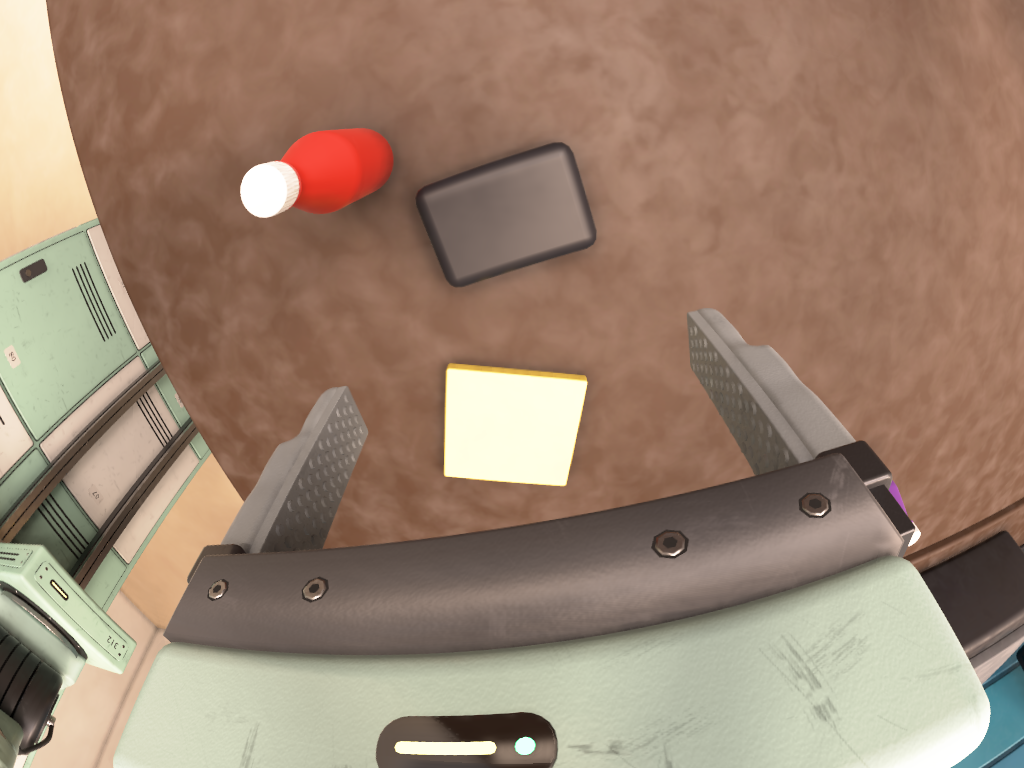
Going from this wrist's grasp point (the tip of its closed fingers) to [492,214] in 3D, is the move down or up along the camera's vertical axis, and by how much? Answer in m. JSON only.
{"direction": "up", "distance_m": 0.126}

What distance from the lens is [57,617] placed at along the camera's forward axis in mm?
297

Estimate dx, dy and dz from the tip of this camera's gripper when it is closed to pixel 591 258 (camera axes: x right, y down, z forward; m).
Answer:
(0.065, -0.103, 0.242)

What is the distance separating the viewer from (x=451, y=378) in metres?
0.438

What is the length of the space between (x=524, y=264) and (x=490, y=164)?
8.4 cm

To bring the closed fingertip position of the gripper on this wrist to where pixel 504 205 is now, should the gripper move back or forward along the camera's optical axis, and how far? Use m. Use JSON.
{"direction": "forward", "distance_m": 0.196}

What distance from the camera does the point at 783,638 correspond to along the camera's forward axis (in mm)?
40

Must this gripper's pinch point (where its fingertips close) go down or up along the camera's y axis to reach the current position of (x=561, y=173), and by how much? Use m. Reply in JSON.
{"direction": "up", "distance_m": 0.154}

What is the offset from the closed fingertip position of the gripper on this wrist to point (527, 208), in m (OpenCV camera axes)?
(0.010, -0.130, 0.197)

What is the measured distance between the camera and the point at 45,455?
49.0cm

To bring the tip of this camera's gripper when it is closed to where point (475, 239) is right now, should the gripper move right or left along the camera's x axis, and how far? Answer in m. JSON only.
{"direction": "left", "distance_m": 0.030}

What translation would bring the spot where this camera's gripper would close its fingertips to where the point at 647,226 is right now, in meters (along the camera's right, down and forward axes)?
(0.111, -0.129, 0.226)

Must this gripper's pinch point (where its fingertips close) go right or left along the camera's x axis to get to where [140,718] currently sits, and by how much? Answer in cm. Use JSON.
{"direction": "left", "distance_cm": 5.5}

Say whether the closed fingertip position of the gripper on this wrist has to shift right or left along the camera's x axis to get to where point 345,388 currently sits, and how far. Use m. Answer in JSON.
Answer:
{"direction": "left", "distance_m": 0.056}

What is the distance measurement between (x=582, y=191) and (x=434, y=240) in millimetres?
121

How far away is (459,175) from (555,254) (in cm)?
9.7

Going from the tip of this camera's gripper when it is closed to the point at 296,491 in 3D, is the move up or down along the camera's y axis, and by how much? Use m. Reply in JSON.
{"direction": "down", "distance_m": 0.030}

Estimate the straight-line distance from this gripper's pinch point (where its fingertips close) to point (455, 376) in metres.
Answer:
0.290

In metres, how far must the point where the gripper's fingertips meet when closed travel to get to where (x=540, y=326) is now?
0.279

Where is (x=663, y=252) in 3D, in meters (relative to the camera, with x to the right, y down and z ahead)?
(0.130, -0.112, 0.389)
